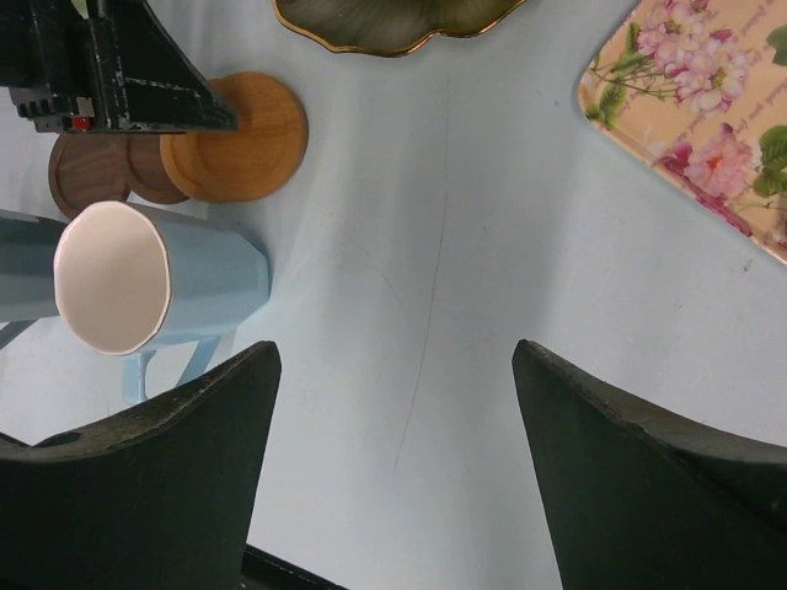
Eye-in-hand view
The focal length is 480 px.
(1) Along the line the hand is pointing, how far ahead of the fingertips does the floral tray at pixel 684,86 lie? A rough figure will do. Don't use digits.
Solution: Seven inches
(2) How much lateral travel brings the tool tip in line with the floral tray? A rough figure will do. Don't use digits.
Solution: Right by six inches
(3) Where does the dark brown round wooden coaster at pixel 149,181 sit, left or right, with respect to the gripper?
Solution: Left
